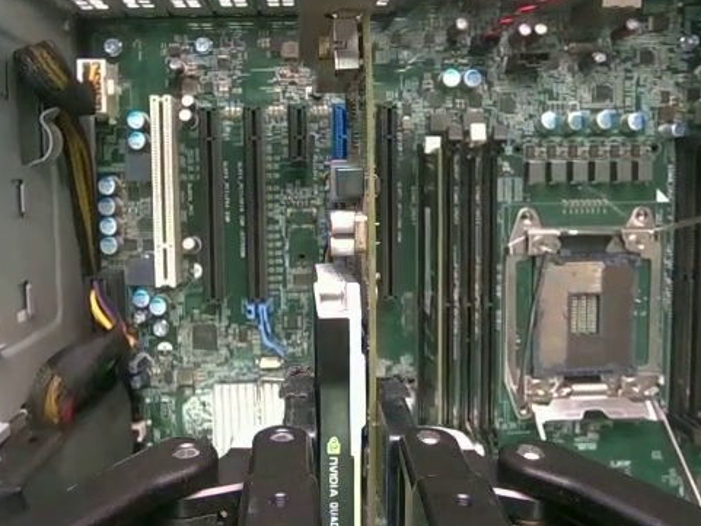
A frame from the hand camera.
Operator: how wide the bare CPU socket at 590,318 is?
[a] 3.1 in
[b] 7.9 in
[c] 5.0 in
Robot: a
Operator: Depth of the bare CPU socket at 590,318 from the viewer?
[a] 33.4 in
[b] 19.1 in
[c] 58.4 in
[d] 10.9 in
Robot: d
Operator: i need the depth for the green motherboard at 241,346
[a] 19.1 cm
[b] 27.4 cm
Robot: b
